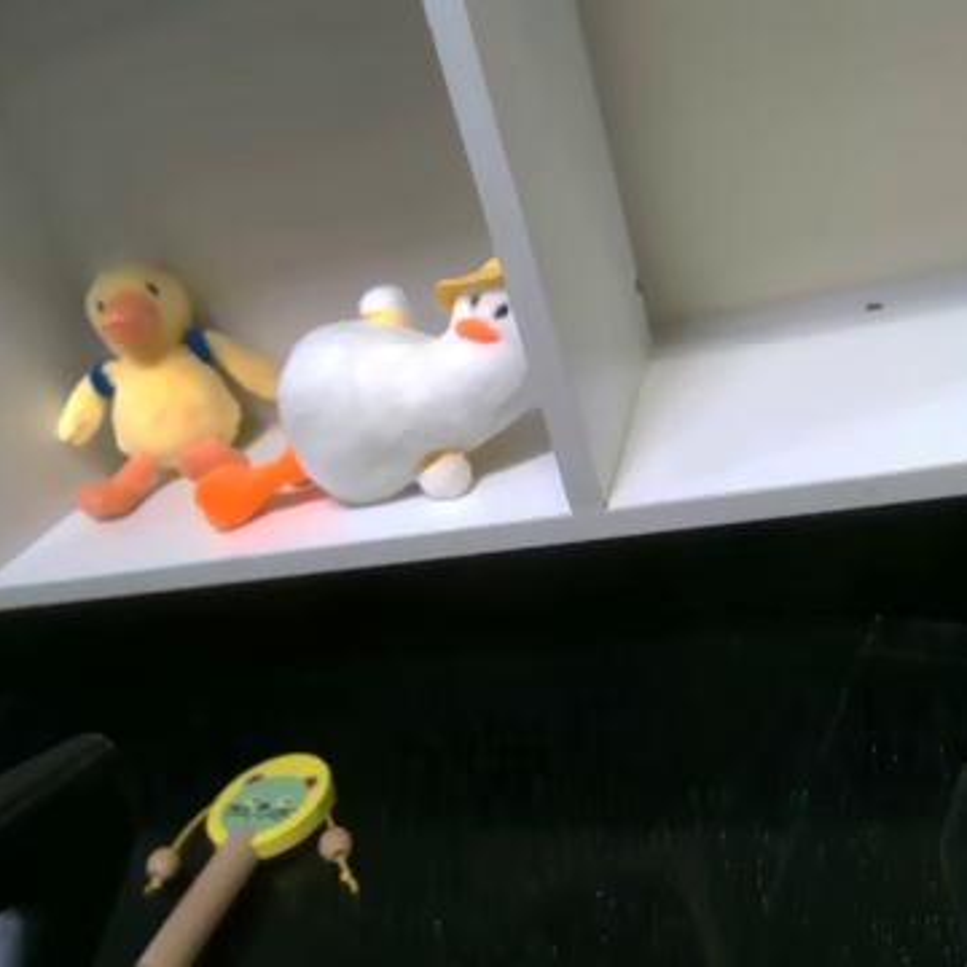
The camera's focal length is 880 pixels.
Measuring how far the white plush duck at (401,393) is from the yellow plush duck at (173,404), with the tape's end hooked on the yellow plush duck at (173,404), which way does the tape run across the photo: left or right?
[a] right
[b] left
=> [a]
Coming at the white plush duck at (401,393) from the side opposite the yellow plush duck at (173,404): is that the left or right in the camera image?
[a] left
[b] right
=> [b]
